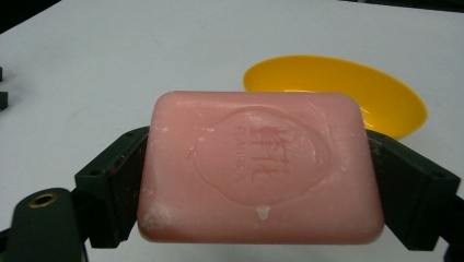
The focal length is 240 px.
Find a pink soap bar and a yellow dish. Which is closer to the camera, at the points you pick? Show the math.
Pink soap bar: at (259, 177), depth: about 7.2 cm
Yellow dish: at (393, 109), depth: about 17.5 cm
Depths: 7.2 < 17.5
Answer: pink soap bar
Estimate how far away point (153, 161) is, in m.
0.076
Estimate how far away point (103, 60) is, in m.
0.341
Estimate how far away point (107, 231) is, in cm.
6.7
